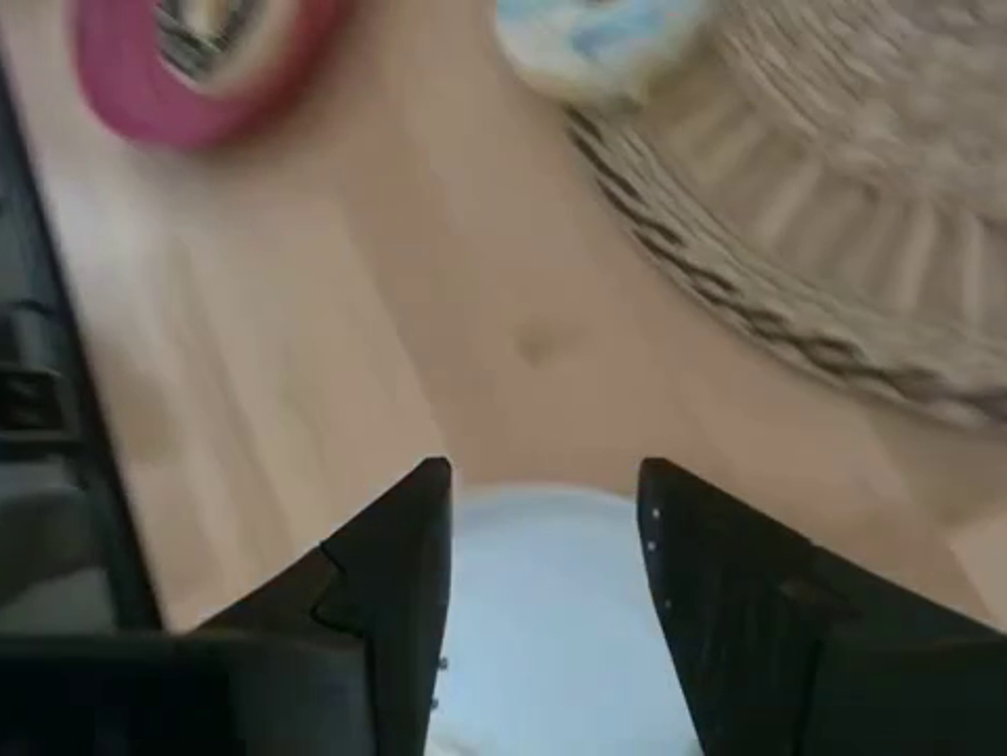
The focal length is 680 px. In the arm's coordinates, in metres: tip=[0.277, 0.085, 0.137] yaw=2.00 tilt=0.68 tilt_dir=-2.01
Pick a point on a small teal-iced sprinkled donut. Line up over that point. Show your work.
Small teal-iced sprinkled donut: at (592, 49)
Spot straight below the gripper: (717, 479)
Offset right in the picture ~ -0.029 m
Offset up in the picture ~ 0.151 m
Picture right, in the arm's axes = (cos(yaw), sin(yaw)) = (cos(2.00), sin(2.00)) = (-0.416, 0.909)
Picture up, in the arm's axes = (-sin(yaw), cos(yaw)) = (-0.909, -0.416)
Move = offset right * picture right + offset up * picture up = -0.029 * (-0.416, 0.909) + 0.151 * (-0.909, -0.416) = (-0.125, -0.089) m
New position = tip + move = (0.277, 0.085) + (-0.125, -0.089) = (0.152, -0.004) m
Length of the move = sqrt((-0.125)**2 + (-0.089)**2) = 0.153 m
Lined up before the move (within 0.02 m)? 0.153 >= 0.02, so no
